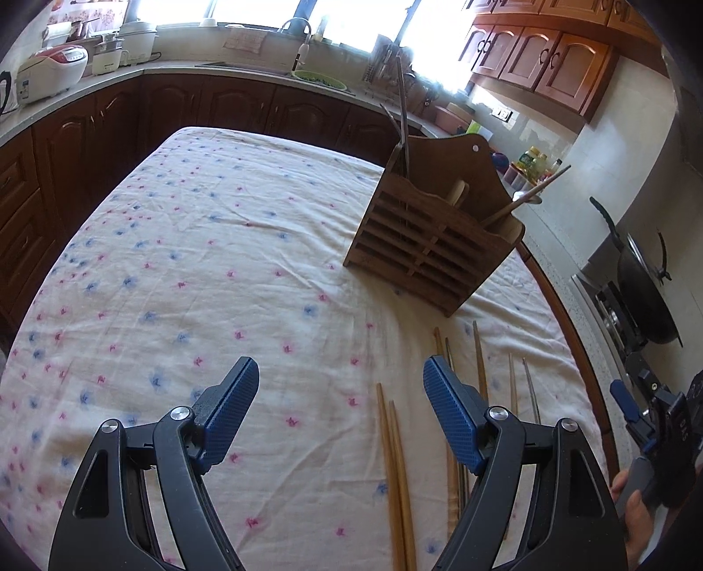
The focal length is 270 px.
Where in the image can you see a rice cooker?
(48, 70)

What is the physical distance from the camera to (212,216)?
0.269m

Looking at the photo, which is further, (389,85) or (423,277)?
(389,85)

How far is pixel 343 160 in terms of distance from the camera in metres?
0.479

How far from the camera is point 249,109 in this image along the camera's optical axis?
989 millimetres

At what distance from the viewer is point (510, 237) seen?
0.222 m

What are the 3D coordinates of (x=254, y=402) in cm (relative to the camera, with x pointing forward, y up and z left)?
(16.6, -7.7, 5.7)

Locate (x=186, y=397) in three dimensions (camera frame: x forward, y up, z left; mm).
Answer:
(150, -72, 100)

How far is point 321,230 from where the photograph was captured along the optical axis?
0.317 metres

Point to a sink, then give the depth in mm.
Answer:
(263,66), 1158 mm

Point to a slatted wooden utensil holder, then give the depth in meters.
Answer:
(433,246), 0.246 meters

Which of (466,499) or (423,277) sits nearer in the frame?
(466,499)

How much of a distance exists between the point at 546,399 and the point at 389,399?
0.251 metres

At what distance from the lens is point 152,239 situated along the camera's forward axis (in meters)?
0.220

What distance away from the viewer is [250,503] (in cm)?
12.0

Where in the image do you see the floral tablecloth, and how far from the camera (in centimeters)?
[219,272], 22.6 centimeters

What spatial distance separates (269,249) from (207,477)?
21.2 centimetres

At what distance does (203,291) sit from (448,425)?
0.661ft

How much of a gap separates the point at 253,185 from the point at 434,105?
1.574m

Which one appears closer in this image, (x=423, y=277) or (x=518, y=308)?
(x=423, y=277)

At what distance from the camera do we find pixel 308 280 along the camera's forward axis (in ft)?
0.842
